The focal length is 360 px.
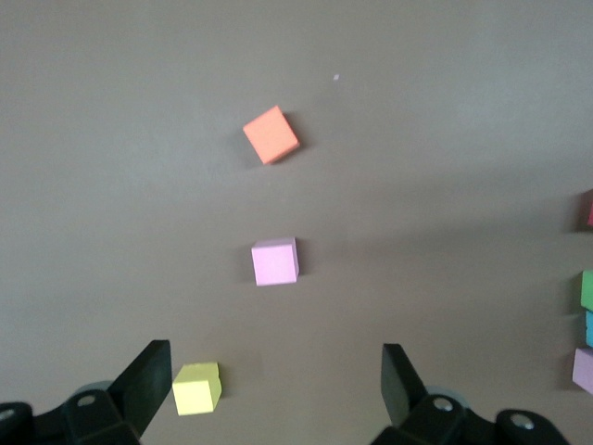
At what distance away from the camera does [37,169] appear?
0.606m

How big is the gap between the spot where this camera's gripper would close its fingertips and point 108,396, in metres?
0.074

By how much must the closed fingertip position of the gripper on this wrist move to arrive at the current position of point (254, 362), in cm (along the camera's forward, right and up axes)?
(48.5, -7.1, -18.4)

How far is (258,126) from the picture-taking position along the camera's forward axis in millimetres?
517

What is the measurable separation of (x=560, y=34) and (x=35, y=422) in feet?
2.378

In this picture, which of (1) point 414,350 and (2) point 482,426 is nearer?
(2) point 482,426

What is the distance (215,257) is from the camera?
0.618 meters

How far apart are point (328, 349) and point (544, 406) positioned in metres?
0.400

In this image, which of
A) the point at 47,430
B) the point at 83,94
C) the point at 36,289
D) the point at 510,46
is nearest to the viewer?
the point at 47,430

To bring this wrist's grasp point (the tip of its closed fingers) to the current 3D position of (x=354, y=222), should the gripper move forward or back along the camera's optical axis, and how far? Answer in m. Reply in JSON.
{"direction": "forward", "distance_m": 0.433}

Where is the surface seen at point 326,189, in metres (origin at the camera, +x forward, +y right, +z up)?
(0.591, 0.045, 0.060)

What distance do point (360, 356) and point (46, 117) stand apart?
672 mm

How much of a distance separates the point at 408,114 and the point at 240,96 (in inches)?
10.52

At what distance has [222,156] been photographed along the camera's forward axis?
588 mm

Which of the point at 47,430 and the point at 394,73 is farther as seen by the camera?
the point at 394,73

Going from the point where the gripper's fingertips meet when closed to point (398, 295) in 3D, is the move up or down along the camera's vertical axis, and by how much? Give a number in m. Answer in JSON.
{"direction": "down", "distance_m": 0.056}

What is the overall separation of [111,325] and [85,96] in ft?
1.307

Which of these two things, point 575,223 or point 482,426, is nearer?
point 482,426

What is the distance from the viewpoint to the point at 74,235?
623 millimetres

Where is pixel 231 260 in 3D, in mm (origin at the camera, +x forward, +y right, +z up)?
(618, -117, -59)

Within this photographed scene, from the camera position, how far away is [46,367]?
66.9 centimetres

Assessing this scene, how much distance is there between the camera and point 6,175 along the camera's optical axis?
2.000ft

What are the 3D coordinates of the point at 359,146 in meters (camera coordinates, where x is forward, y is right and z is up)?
(0.577, 0.097, 0.129)

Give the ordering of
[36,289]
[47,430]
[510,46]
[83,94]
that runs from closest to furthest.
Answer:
1. [47,430]
2. [510,46]
3. [83,94]
4. [36,289]

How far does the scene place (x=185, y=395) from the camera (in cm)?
60.0

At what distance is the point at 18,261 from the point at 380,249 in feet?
2.099

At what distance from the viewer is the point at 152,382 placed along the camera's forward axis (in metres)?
0.133
